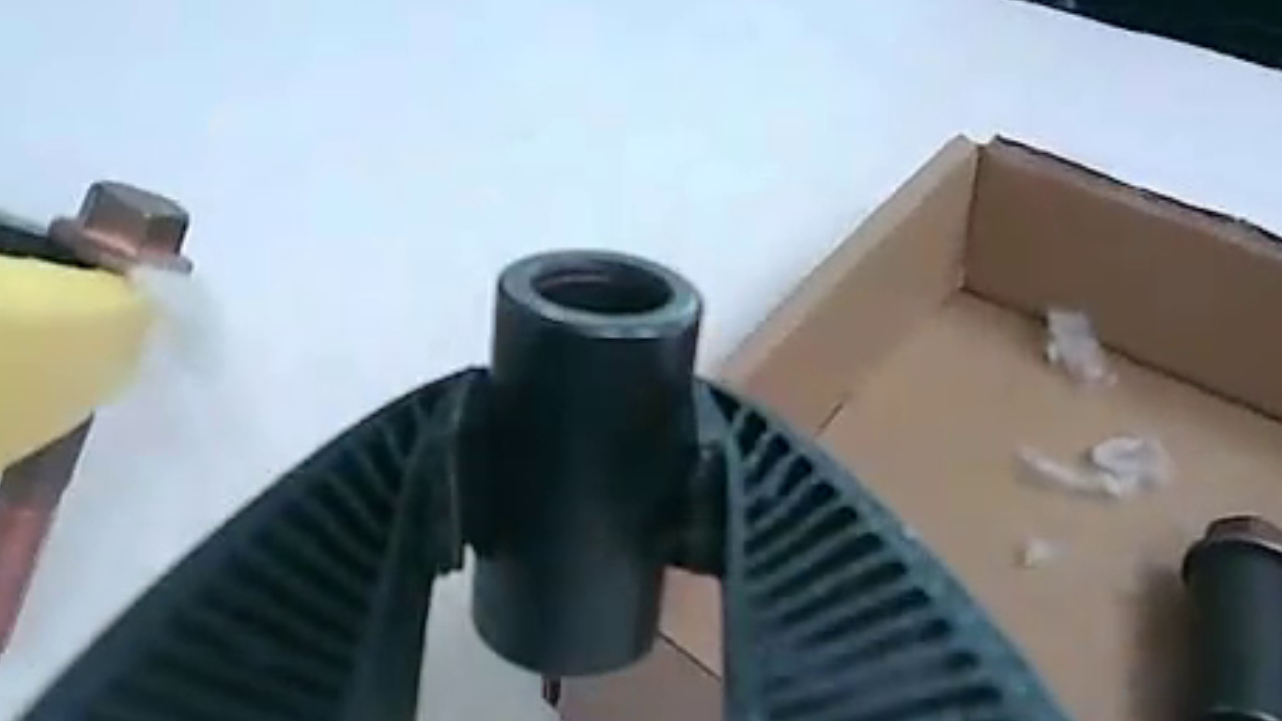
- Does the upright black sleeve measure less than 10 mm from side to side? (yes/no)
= No.
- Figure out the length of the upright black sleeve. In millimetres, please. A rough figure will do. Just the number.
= 44
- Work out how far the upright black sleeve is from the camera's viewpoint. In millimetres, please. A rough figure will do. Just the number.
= 119
